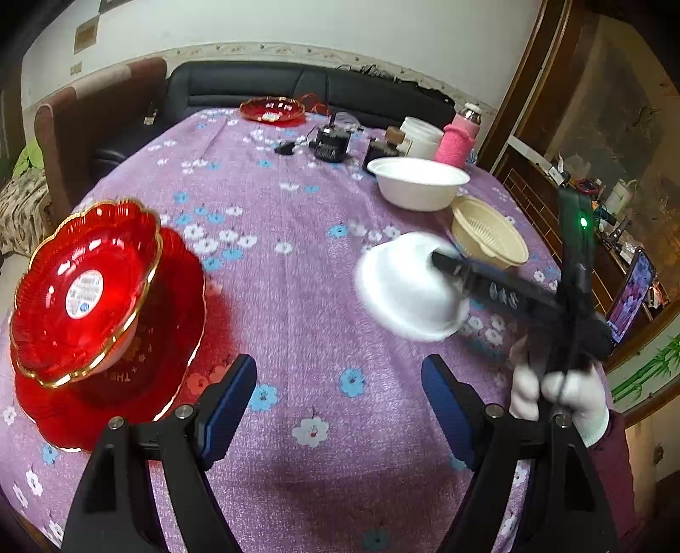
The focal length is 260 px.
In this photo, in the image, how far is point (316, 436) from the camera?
164 mm

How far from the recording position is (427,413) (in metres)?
0.192

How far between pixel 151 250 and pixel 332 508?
0.218m

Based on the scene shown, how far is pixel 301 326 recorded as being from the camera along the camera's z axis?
21.9 centimetres

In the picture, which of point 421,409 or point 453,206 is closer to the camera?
point 421,409

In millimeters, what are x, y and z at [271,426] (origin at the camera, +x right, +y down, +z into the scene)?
(-48, 98, 161)

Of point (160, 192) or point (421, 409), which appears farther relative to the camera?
point (160, 192)

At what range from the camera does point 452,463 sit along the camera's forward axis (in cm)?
16.5

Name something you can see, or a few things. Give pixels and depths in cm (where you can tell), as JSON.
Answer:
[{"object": "white tub", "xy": [419, 136], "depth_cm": 40.5}, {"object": "pink bottle", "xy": [461, 138], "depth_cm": 49.5}, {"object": "red plate", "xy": [170, 340], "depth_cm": 17.4}, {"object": "red bowl", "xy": [83, 287]}]

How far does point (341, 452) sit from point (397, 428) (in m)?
0.049

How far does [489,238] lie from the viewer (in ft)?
1.301

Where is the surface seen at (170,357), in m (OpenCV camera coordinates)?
(-0.131, 0.055, 0.167)

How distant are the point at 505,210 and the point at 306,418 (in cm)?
59.1

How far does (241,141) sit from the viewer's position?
0.420m

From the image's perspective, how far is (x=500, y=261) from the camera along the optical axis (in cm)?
29.9

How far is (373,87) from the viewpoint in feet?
3.778

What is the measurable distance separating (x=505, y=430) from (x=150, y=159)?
0.528 metres

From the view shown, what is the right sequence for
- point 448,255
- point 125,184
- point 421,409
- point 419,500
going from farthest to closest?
point 125,184 → point 448,255 → point 421,409 → point 419,500
